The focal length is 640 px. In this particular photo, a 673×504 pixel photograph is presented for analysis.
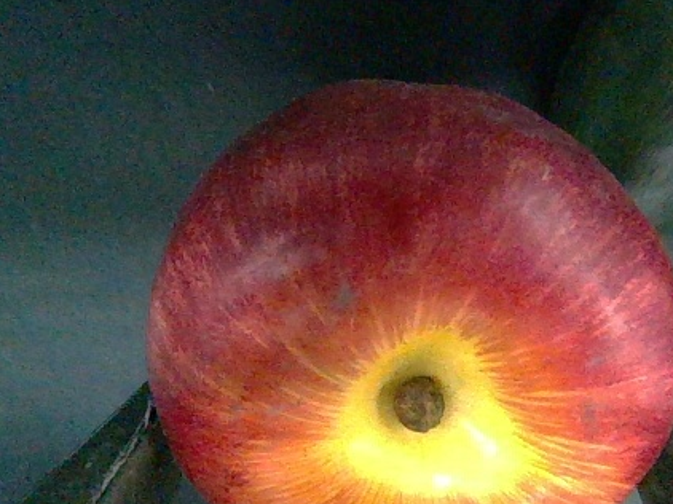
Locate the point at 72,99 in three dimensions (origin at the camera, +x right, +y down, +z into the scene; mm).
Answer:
(-87, -50, 212)

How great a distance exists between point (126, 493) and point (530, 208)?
0.06 meters

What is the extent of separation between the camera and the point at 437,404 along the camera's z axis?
2.90 inches

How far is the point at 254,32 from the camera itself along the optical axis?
20.7 centimetres

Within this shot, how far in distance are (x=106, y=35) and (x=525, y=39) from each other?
0.14 m

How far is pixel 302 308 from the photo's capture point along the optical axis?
69 mm

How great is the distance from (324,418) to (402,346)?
0.01 metres

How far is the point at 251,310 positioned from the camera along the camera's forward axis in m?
0.07

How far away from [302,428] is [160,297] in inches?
0.94

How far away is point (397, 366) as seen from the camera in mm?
72

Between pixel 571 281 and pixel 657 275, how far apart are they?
0.01 m

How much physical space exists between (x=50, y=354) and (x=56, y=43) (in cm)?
10.6

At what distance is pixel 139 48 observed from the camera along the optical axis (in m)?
0.21

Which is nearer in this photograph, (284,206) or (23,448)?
(284,206)

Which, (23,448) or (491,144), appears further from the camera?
(23,448)

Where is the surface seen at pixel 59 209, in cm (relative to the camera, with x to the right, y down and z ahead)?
(-9.4, -1.4, 21.7)

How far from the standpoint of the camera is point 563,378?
0.07 metres

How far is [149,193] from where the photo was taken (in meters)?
0.22

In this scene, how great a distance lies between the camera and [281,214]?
70mm

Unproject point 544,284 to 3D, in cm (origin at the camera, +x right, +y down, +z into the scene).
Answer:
(2.3, 0.4, 6.9)
